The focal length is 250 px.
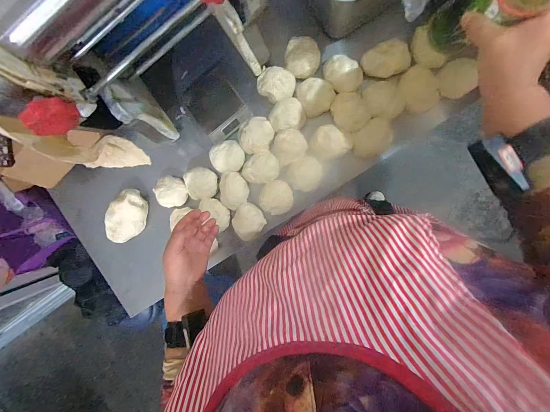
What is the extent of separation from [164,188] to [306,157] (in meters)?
0.300

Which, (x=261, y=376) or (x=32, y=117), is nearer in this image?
(x=261, y=376)

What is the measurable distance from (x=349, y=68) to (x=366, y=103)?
7.2 cm

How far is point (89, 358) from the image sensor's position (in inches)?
63.49

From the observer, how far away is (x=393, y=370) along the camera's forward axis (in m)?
0.160

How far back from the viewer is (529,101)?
0.901 ft

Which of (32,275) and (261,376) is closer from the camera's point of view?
(261,376)

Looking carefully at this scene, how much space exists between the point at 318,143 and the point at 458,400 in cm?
42.1

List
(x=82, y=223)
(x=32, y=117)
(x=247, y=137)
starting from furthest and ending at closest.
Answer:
(x=82, y=223) → (x=247, y=137) → (x=32, y=117)

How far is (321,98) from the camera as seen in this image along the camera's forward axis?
48.0cm

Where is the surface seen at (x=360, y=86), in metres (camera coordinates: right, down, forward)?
(0.163, -0.230, 0.477)

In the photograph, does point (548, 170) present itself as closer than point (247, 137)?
Yes

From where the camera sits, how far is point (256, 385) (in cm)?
19.8

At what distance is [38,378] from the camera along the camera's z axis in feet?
5.128

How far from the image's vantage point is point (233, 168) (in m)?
0.521

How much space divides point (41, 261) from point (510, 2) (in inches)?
39.57

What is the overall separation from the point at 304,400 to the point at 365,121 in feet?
1.466

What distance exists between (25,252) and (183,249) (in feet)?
1.925

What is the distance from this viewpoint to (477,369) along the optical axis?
0.456 feet

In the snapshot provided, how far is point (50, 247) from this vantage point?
0.673 m

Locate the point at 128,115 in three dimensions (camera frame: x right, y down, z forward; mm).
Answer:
(-228, -143, 393)

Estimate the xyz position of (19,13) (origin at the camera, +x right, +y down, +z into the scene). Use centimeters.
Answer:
(-22.8, -17.3, 22.4)

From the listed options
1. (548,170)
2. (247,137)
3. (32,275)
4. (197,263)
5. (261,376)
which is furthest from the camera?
(32,275)
